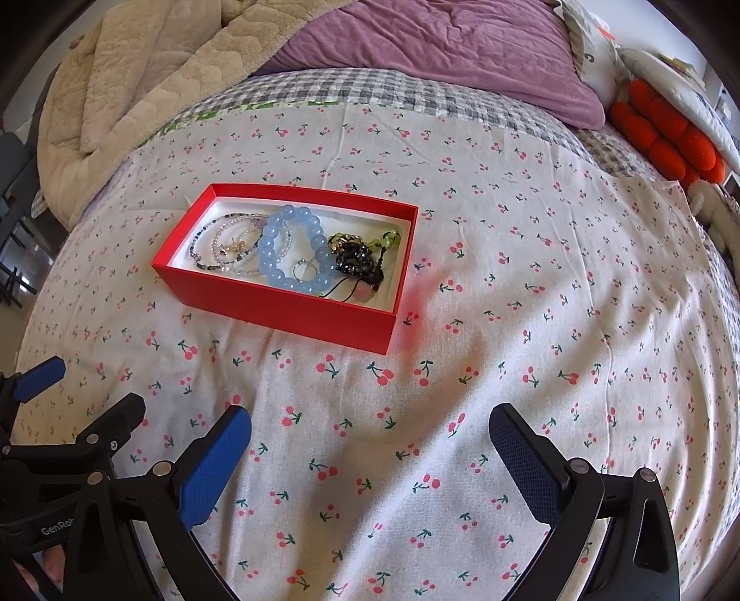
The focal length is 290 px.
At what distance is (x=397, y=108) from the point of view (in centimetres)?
29.3

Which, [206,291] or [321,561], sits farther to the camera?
[206,291]

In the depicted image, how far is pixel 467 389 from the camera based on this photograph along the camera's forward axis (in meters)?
0.170

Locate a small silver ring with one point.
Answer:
(302, 267)

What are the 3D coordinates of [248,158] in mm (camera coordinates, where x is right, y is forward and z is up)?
(-150, 283, 204)

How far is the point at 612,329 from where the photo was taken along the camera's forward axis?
195mm

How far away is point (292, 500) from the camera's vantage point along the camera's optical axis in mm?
150

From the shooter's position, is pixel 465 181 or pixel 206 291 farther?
pixel 465 181

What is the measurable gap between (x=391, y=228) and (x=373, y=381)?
107 mm

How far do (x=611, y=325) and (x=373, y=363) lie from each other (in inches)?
8.98

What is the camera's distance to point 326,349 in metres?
0.194

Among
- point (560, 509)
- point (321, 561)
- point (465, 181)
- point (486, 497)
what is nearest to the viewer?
point (560, 509)

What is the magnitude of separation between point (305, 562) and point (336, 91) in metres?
0.513

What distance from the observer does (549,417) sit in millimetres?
167

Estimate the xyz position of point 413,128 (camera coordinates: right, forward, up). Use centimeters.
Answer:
(5.3, 29.3, 24.7)

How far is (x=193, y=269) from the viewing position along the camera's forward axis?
178 millimetres

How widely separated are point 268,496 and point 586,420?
23.7 cm

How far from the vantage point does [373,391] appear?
18.2 centimetres
